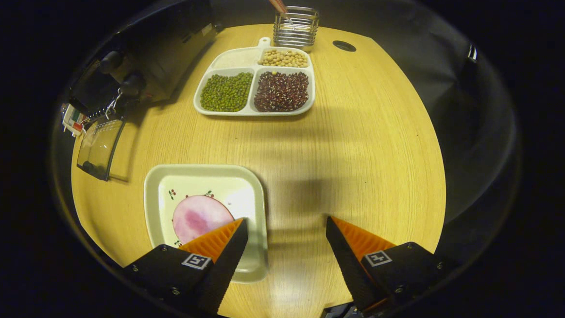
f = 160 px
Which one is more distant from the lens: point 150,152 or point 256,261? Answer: Point 150,152
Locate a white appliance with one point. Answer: Not in the image
